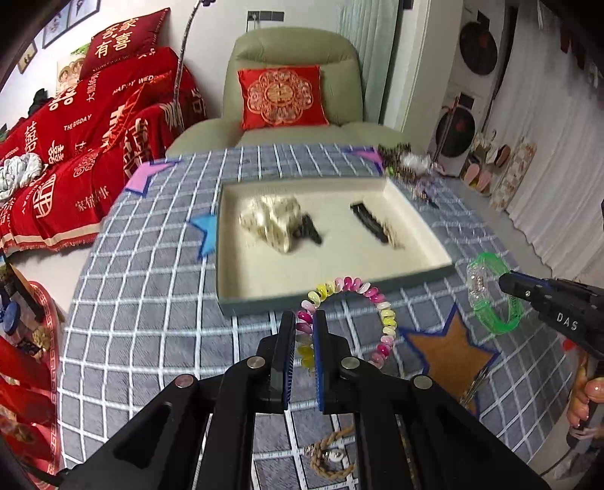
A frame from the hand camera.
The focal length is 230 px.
What's the distance to the black hair clip @ (368, 222) from the camera position?
Options: 0.781 m | 0.331 m | 1.200 m | 0.508 m
0.331 m
How far is the grey-green tray @ (264, 300) from where the picture was taken?
Options: 0.096 m | 0.210 m
0.210 m
In this picture, how far from the camera is the red cushion @ (281, 96)?
Options: 0.463 m | 0.125 m | 0.889 m | 0.241 m
0.889 m
whether the cream dotted bow @ (274, 221) is farther from the viewer than point (430, 201)
Options: No | Yes
No
Quick one: depth of point (385, 136)?
Options: 0.417 m | 0.849 m | 0.293 m | 0.595 m
0.849 m
Compared to point (425, 190), how much farther from the lens is point (411, 122)?
Options: 0.977 m | 1.518 m | 0.629 m | 2.359 m
0.629 m
How far is point (293, 329) from where the picture was taken?
Options: 0.202 m | 0.098 m
0.098 m
